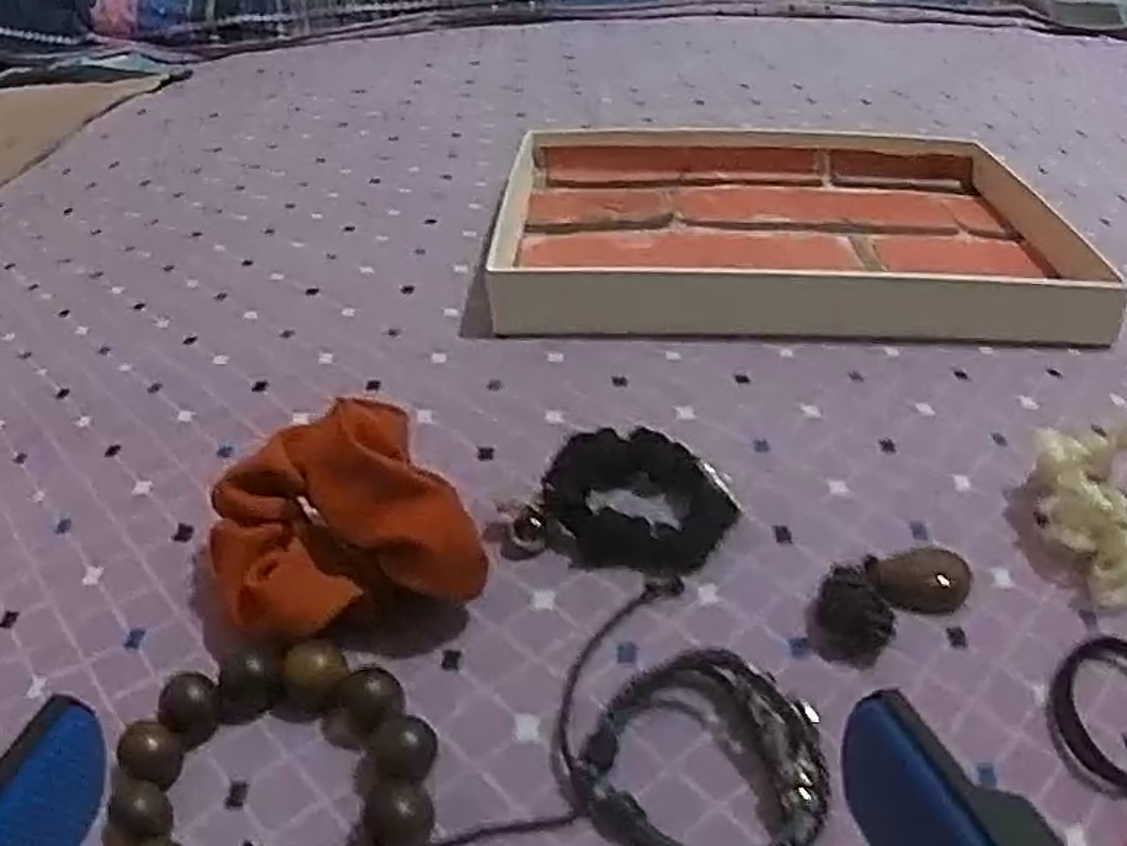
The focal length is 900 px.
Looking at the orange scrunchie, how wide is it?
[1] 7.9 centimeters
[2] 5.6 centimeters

2

